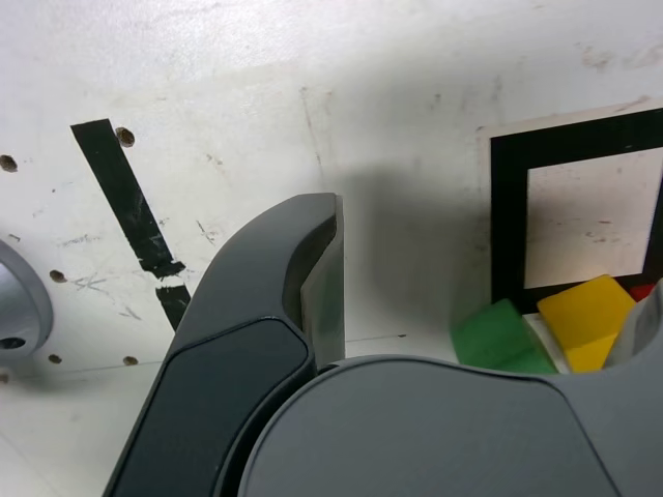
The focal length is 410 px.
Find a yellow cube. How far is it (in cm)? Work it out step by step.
Pixel: (585, 315)
Edge pixels: (558, 341), (633, 300)
Size in pixels = sqrt((633 - 558)**2 + (341 - 300)**2) = 85 px
Actual size ~ 3.8 cm
Depth = focal length * actual size / size in pixels = 410 * 3.8 / 85 = 18.3 cm
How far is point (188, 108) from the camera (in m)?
0.178
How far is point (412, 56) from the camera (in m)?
0.165
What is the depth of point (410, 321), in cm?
23.2
